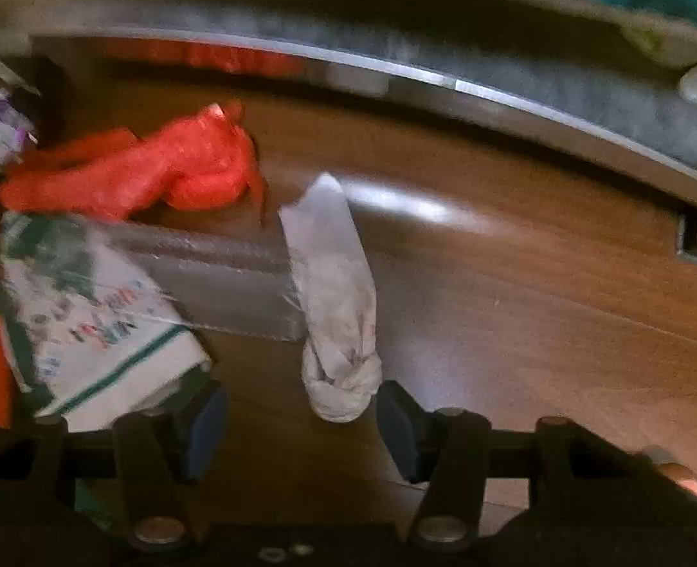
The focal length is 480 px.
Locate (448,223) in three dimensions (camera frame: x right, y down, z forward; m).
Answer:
(0.066, -0.039, 0.309)

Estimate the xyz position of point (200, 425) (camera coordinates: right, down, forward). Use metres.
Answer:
(-0.032, 0.032, 0.099)

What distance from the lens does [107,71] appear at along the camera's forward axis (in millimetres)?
329

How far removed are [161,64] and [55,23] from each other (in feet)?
0.370

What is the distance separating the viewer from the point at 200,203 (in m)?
0.285

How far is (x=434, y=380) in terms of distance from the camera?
297mm

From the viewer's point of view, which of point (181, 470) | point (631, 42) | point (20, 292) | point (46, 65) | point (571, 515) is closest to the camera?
point (571, 515)

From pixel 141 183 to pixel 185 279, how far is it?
0.242ft

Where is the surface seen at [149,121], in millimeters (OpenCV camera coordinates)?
(-148, -122, 322)

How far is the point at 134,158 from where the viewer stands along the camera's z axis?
9.57 inches

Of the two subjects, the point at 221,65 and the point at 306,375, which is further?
the point at 306,375

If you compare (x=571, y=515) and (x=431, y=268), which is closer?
(x=571, y=515)

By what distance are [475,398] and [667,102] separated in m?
0.216

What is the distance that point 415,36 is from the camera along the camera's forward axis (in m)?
0.213

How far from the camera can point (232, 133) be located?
0.895 feet

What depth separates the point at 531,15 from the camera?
214mm

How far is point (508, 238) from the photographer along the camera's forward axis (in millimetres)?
307

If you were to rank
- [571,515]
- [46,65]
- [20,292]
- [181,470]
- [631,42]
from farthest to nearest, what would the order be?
[46,65] → [20,292] → [631,42] → [181,470] → [571,515]

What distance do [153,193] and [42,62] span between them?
20.6 centimetres

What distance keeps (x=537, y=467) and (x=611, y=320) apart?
10.57 inches

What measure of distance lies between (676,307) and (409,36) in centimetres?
27.3

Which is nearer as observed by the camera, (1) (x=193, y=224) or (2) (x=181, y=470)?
(2) (x=181, y=470)

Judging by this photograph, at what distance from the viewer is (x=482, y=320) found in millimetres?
301
